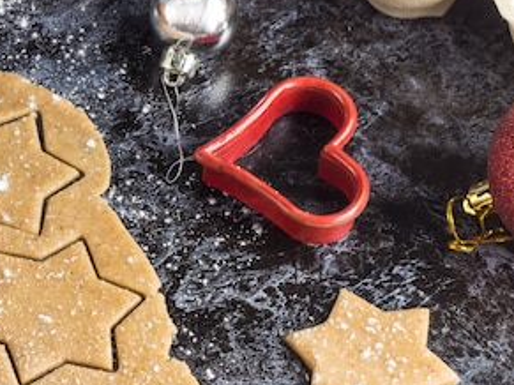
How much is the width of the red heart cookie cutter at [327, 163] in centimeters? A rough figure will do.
5
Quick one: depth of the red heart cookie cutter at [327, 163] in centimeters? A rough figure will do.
75
